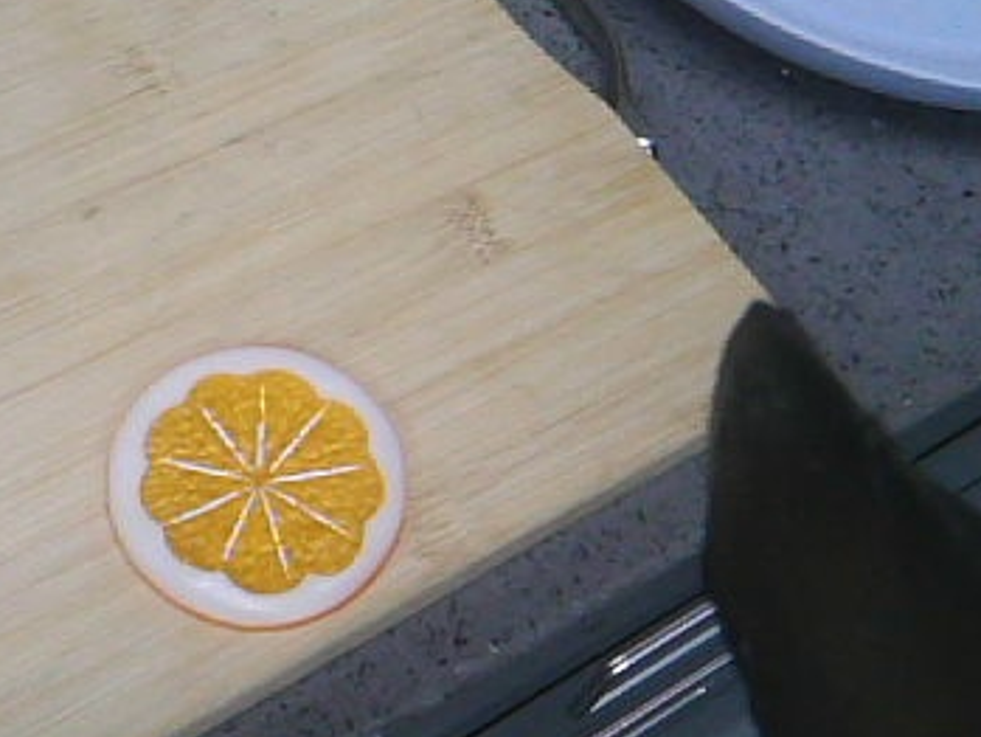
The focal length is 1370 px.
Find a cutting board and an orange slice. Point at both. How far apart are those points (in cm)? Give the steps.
Cutting board: pixel (15, 113), depth ≈ 32.5 cm
Orange slice: pixel (260, 468), depth ≈ 27.3 cm
Offset in the image plane ≈ 9.3 cm
Depth offset = 32.5 − 27.3 = 5.2 cm
Straight-line distance = √(offset in the image plane² + depth offset²) = √(9.3² + 5.2²) = 10.7 cm
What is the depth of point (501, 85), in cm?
33.7
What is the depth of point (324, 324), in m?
0.295
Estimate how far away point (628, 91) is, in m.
0.350
